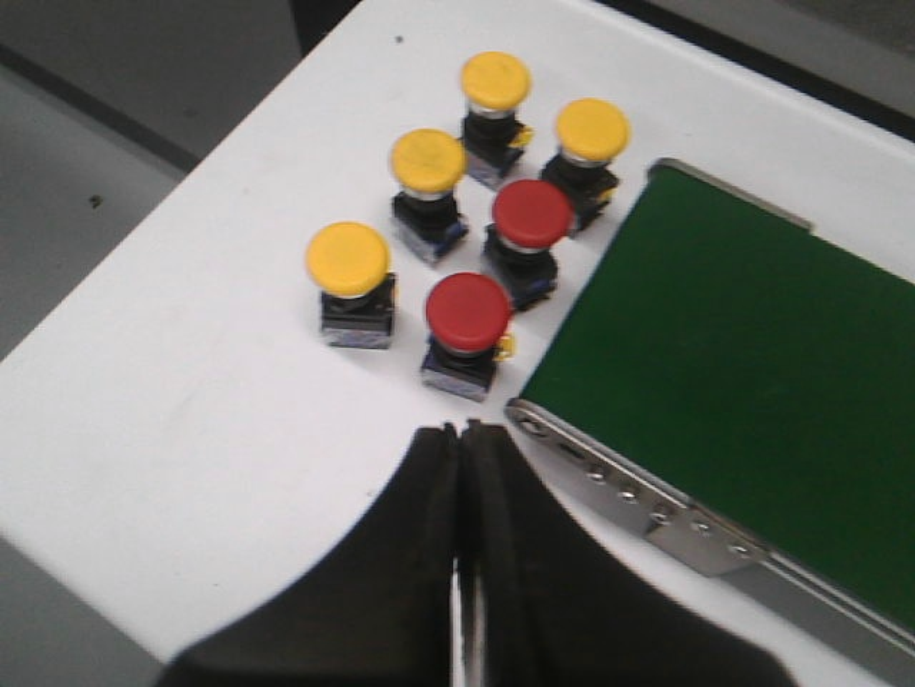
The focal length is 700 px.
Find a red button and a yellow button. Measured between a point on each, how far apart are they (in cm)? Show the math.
Red button: at (468, 311), depth ≈ 30.7 cm
Yellow button: at (348, 256), depth ≈ 31.7 cm
Offset in the image plane ≈ 6.0 cm
Depth offset = 31.7 - 30.7 = 1.0 cm
Total distance = √(offset in the image plane² + depth offset²) = √(6.0² + 1.0²) = 6.1 cm
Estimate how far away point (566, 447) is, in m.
0.299
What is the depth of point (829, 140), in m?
0.456
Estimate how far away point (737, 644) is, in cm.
6.2
